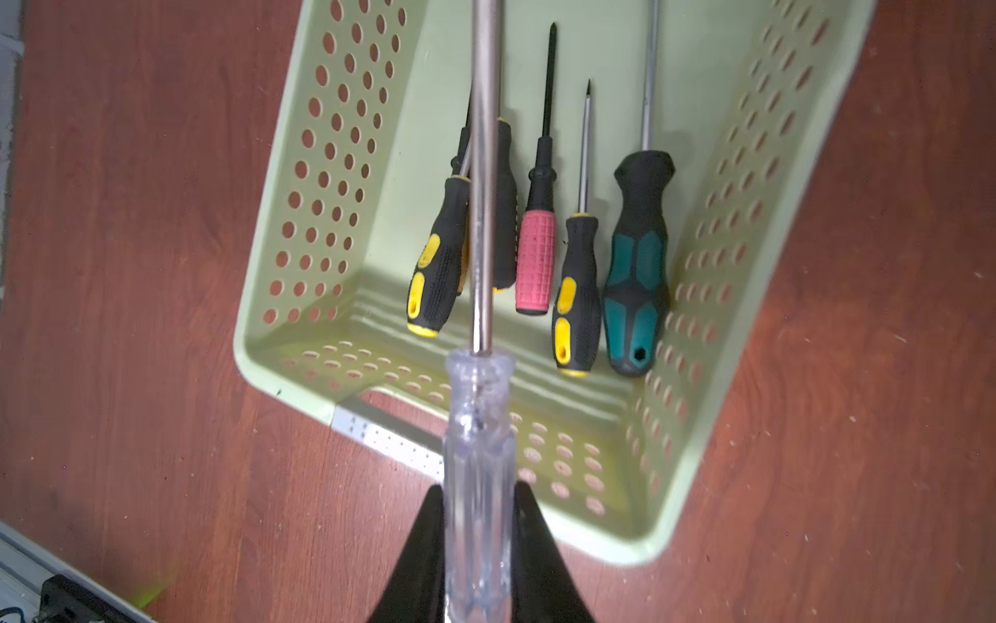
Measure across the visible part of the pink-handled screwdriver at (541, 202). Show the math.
Real span ~ 15.8 cm
Edges: (531, 314), (557, 29)
Apparent span = sqrt((557 - 531)**2 + (314 - 29)**2) = 286 px
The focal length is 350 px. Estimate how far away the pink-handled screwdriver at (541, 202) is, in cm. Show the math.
Depth = focal length * real span / apparent span = 350 * 15.8 / 286 = 19.3 cm
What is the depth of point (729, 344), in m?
0.120
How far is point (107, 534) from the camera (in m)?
0.325
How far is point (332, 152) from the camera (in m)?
0.197
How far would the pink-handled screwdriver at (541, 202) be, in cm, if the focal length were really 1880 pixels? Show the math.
Depth = focal length * real span / apparent span = 1880 * 15.8 / 286 = 103.9 cm
